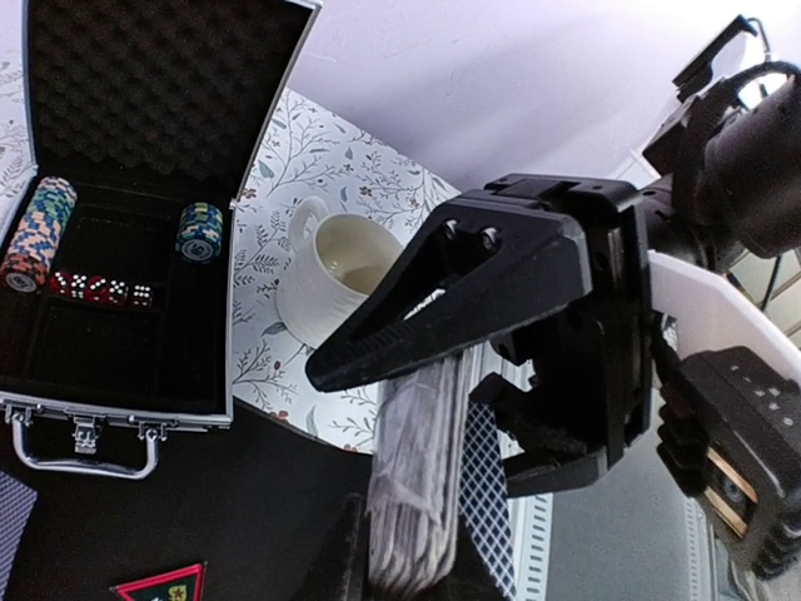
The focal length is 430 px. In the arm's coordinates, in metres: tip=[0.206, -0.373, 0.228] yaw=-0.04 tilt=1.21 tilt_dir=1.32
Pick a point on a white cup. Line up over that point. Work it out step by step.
White cup: at (343, 259)
Where the gripper would land: (398, 511)
Gap right in the picture ≈ 0.040 m, after correcting for the viewing angle (in raw pixels, the point is left of the landing spot)
Gap up in the picture ≈ 0.258 m
Picture right, in the arm's axes = (cos(yaw), sin(yaw)) = (cos(-0.04), sin(-0.04)) = (0.999, -0.040)
Picture up, in the arm's axes = (-sin(yaw), cos(yaw)) = (0.040, 0.999)
Move = gap right · picture right + gap up · picture up = 0.040 · (0.999, -0.040) + 0.258 · (0.040, 0.999) = (0.050, 0.256) m
Goal = tip + move = (0.206, -0.373) + (0.050, 0.256) = (0.256, -0.117) m
Distance to move = √(0.050² + 0.256²) = 0.261 m
Lined up before moving (within 0.02 m)? 0.261 ≥ 0.02, so no
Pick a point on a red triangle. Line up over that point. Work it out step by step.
Red triangle: at (157, 585)
Where the gripper would land: (398, 511)
Gap right in the picture ≈ -0.050 m
Gap up in the picture ≈ -0.033 m
Picture right, in the arm's axes = (cos(yaw), sin(yaw)) = (cos(-0.04), sin(-0.04)) = (0.999, -0.040)
Picture up, in the arm's axes = (-sin(yaw), cos(yaw)) = (0.040, 0.999)
Move = gap right · picture right + gap up · picture up = -0.050 · (0.999, -0.040) + (-0.033) · (0.040, 0.999) = (-0.051, -0.031) m
Goal = tip + move = (0.206, -0.373) + (-0.051, -0.031) = (0.155, -0.404) m
Distance to move = √((-0.051)² + (-0.031)²) = 0.060 m
Lined up before moving (within 0.02 m)? 0.060 ≥ 0.02, so no
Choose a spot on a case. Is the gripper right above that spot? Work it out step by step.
Case: at (154, 94)
Where the gripper would land: (398, 511)
Gap right in the picture ≈ -0.165 m
Gap up in the picture ≈ 0.268 m
Picture right, in the arm's axes = (cos(yaw), sin(yaw)) = (cos(-0.04), sin(-0.04)) = (0.999, -0.040)
Picture up, in the arm's axes = (-sin(yaw), cos(yaw)) = (0.040, 0.999)
Move = gap right · picture right + gap up · picture up = -0.165 · (0.999, -0.040) + 0.268 · (0.040, 0.999) = (-0.154, 0.274) m
Goal = tip + move = (0.206, -0.373) + (-0.154, 0.274) = (0.052, -0.099) m
Distance to move = √((-0.154)² + 0.274²) = 0.314 m
Lined up (within 0.02 m)? 0.314 ≥ 0.02, so no
